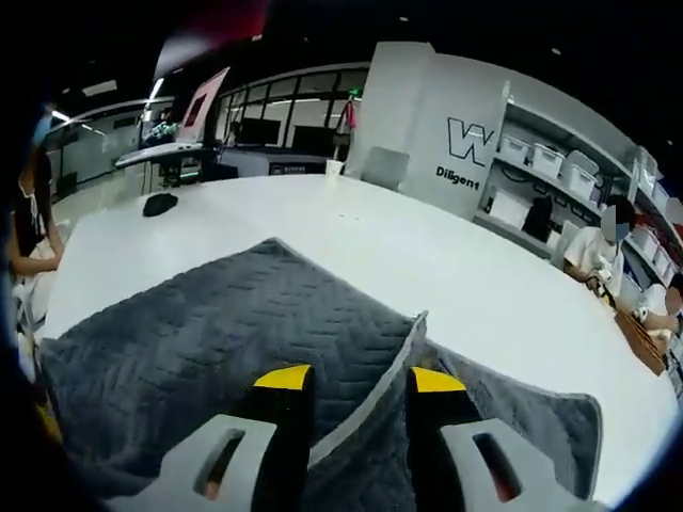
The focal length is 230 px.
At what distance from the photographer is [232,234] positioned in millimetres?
313

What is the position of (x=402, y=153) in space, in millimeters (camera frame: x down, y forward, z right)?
(-1208, 2152, 521)

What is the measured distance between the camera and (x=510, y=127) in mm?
1605

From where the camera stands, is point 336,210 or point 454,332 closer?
point 454,332

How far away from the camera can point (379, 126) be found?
2.244 metres

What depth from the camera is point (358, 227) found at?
0.448 meters

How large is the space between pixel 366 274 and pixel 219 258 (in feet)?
0.620

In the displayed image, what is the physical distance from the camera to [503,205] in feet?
5.586

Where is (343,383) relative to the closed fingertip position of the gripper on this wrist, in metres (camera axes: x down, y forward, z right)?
(0.027, 0.014, -0.019)

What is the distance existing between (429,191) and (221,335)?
2.663 metres

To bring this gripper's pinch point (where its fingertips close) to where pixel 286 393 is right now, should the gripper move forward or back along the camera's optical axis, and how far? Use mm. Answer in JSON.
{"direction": "back", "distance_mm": 53}

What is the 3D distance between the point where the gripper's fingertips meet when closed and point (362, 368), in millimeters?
36

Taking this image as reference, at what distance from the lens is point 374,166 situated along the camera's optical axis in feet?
7.593

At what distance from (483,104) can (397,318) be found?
277.7 centimetres

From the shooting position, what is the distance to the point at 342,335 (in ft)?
0.598

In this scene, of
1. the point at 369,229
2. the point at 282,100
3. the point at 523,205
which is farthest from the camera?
the point at 282,100

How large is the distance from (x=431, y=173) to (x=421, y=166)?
0.489 ft

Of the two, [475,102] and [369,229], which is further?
[475,102]

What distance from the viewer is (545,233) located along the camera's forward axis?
1.575 metres

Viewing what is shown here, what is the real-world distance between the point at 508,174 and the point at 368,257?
7.928 feet

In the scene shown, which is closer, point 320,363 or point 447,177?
point 320,363

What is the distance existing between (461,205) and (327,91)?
307.5cm

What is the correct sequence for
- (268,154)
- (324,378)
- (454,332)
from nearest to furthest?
(324,378)
(454,332)
(268,154)

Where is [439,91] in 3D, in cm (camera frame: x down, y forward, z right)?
(-204.1, 189.4, 99.1)

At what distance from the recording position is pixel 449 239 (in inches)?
20.97

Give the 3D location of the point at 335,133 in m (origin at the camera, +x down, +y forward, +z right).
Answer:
(-1.590, 2.367, -0.220)

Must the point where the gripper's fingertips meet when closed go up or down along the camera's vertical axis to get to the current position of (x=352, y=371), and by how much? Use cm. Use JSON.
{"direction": "down", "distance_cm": 2.2}
